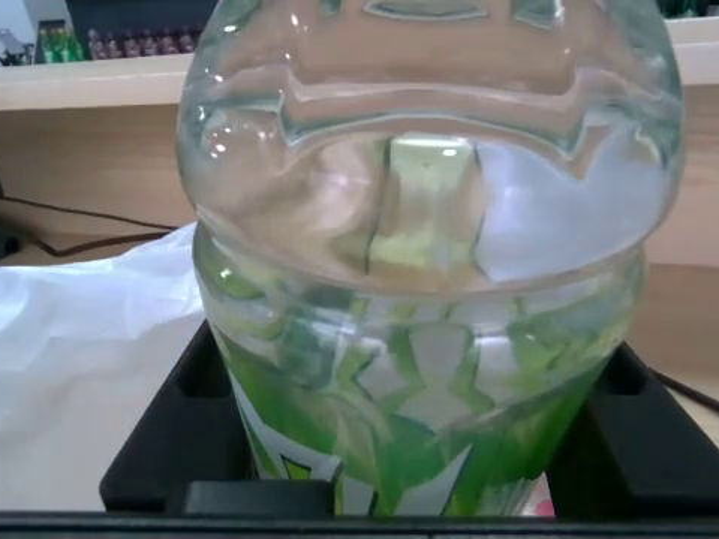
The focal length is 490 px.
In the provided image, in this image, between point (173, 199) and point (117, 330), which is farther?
point (173, 199)

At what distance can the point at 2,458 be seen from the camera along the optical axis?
0.504 feet

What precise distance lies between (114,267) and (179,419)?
115 mm

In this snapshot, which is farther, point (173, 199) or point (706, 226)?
point (173, 199)

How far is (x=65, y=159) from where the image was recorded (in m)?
0.464

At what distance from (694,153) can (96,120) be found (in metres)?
0.477

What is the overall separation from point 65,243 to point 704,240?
1.906 feet

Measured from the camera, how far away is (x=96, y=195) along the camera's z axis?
0.480 metres

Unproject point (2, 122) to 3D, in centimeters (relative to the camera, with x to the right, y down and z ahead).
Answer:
(-32.8, -13.6, 44.7)

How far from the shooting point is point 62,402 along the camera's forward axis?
0.548ft

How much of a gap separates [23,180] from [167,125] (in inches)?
7.41

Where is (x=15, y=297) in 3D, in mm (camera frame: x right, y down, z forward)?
(-102, 8, 145)

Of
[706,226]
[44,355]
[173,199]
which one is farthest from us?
[173,199]

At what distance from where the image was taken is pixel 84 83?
0.320m

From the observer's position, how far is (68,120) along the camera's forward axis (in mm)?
437

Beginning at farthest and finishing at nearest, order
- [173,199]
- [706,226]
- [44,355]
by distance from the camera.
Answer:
[173,199] > [706,226] > [44,355]

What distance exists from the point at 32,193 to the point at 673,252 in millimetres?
593

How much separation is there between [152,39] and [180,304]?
180.6cm

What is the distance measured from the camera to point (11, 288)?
146mm

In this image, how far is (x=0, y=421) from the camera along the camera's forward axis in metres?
0.147

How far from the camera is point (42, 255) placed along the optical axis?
496mm

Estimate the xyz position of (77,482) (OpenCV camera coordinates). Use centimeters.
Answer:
(-10.6, 8.0, 18.3)

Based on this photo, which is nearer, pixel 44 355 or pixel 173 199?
pixel 44 355
